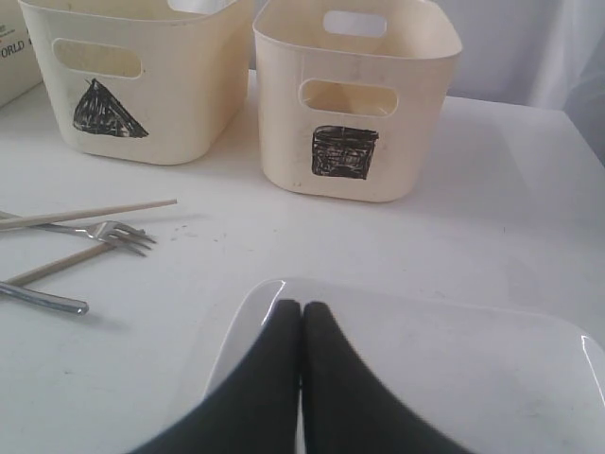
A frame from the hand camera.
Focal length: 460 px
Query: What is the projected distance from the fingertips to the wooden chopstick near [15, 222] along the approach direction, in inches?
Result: 10.6 inches
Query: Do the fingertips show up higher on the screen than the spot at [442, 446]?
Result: Yes
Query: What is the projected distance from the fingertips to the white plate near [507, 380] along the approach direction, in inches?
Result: 5.7 inches
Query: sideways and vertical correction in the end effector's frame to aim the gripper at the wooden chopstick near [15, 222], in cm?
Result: Left 23.9 centimetres, then down 8.1 centimetres
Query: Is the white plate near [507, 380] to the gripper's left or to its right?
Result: Right
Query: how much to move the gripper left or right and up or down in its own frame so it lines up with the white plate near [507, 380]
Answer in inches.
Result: Right 5.4 inches, then down 5.6 inches
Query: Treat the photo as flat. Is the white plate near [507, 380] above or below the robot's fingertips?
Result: Below
